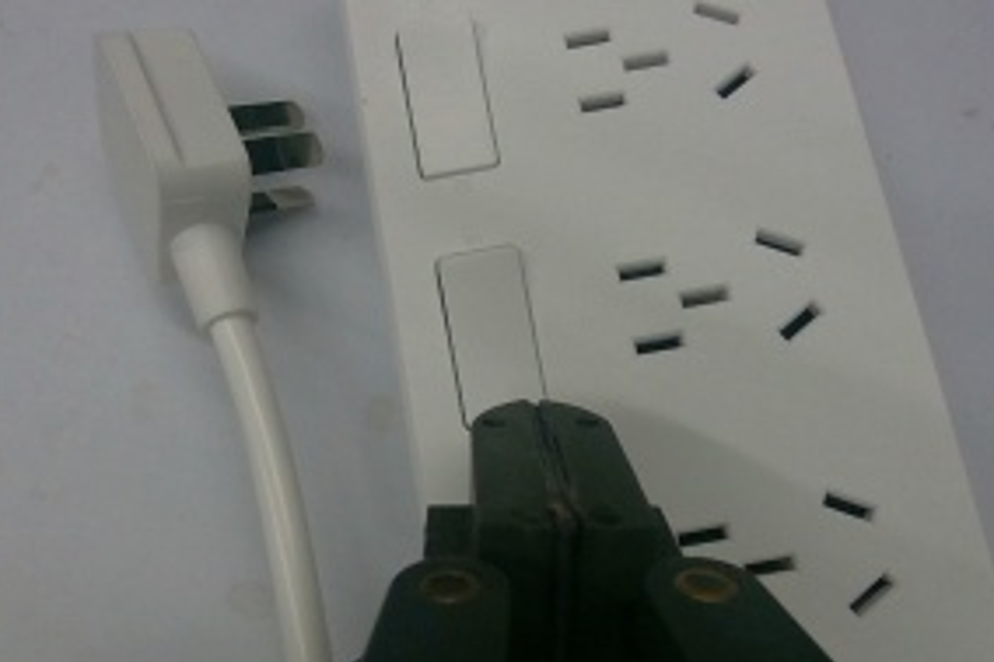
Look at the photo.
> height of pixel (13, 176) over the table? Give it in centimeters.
0.0 centimeters
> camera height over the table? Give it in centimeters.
14.5 centimeters
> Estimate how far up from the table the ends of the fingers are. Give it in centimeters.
3.3 centimeters
